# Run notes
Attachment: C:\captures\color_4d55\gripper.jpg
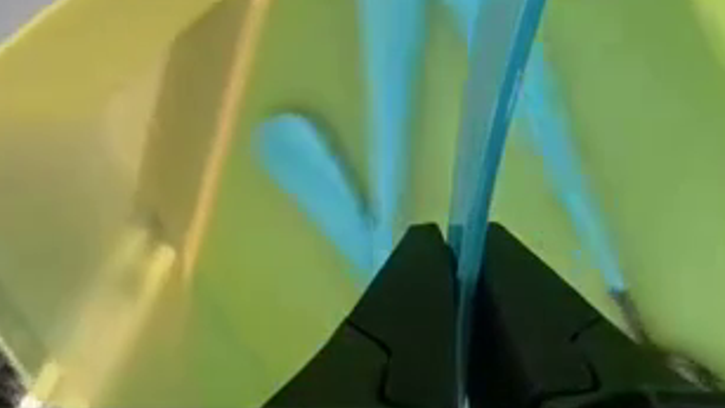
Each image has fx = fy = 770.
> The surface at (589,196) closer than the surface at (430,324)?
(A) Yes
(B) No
B
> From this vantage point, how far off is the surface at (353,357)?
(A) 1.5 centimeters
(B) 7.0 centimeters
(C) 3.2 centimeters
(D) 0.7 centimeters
B
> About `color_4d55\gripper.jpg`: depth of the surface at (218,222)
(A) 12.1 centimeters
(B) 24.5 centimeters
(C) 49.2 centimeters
B
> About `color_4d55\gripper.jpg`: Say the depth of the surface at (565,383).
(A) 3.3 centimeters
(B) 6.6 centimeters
B
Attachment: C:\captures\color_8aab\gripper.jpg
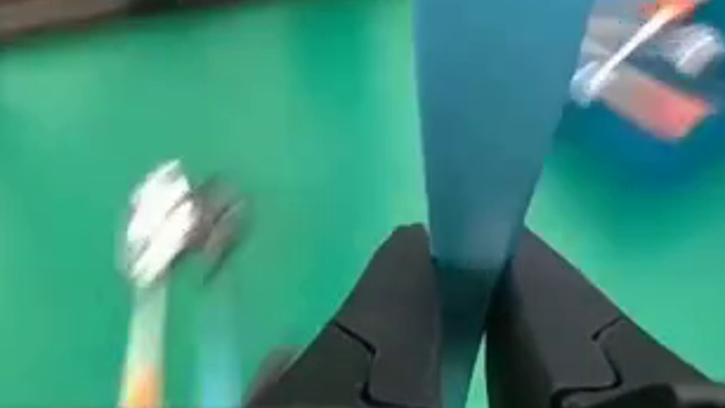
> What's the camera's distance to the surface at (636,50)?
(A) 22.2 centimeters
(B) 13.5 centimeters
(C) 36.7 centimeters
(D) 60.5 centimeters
D
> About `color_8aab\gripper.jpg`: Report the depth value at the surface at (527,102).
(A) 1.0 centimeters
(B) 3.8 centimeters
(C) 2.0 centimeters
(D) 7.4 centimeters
D
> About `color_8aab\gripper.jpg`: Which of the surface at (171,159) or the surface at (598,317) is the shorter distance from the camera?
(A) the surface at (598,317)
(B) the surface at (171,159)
A
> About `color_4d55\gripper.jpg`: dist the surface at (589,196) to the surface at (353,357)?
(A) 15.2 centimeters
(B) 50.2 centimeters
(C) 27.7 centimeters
A
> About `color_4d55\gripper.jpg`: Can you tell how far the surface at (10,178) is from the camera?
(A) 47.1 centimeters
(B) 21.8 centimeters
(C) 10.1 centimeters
B
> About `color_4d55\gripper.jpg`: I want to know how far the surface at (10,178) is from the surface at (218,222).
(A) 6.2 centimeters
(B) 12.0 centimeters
A
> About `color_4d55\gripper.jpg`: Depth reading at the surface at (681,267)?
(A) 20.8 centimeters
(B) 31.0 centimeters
A
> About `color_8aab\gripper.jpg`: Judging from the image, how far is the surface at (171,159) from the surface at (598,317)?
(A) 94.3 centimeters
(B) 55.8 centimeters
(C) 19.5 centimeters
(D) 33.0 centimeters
B
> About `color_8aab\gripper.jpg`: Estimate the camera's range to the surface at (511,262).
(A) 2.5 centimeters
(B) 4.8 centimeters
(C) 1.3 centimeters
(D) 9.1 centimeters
D
